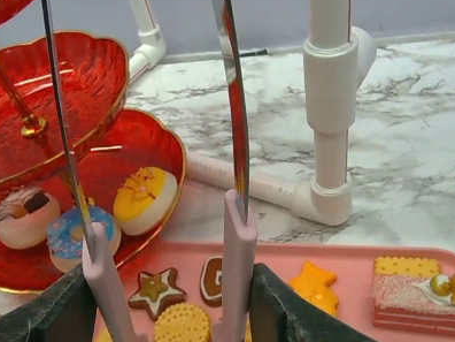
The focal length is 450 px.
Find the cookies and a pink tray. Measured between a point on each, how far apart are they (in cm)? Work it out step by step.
Cookies: pixel (182, 331), depth ~ 36.0 cm
Pink tray: pixel (356, 289), depth ~ 35.4 cm
Offset in the image plane ~ 14.2 cm
Depth offset = 36.0 - 35.4 = 0.6 cm
Distance = sqrt(offset in the image plane**2 + depth offset**2) = sqrt(14.2**2 + 0.6**2) = 14.2 cm
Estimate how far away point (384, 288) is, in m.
0.315
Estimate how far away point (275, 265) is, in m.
0.388
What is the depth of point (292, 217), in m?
0.423
